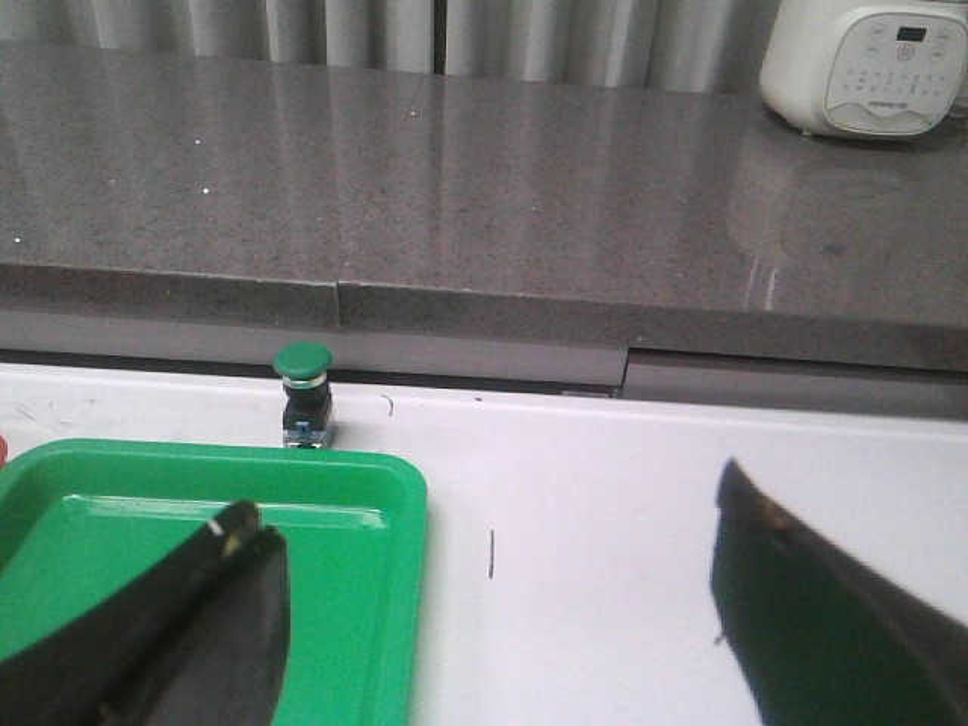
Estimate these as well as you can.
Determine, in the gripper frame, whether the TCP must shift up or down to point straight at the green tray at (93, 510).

down

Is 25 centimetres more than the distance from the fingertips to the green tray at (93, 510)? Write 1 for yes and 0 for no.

0

